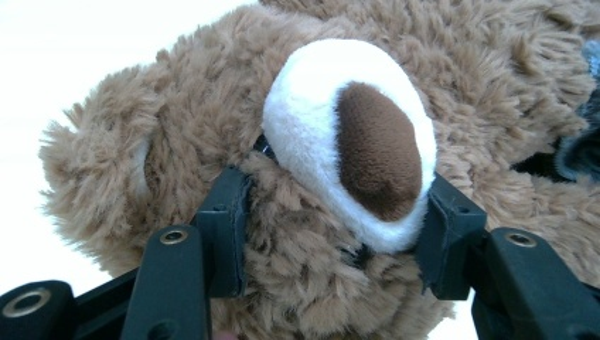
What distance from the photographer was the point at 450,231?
0.073 metres

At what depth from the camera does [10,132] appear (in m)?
0.178

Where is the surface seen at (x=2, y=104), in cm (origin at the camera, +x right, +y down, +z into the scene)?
(-18.0, -4.0, 18.5)

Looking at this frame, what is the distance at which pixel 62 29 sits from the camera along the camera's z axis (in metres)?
0.218

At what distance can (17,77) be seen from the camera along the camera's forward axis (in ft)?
0.641

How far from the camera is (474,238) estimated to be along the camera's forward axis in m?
0.074

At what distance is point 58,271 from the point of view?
0.489ft

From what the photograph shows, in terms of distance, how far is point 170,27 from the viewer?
9.07 inches

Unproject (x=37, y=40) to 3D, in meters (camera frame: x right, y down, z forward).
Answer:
(-0.182, -0.090, 0.211)

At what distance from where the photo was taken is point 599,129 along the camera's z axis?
0.148 meters

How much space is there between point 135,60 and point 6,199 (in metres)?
0.113

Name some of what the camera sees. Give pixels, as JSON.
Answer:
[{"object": "white muzzle", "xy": [319, 128]}]
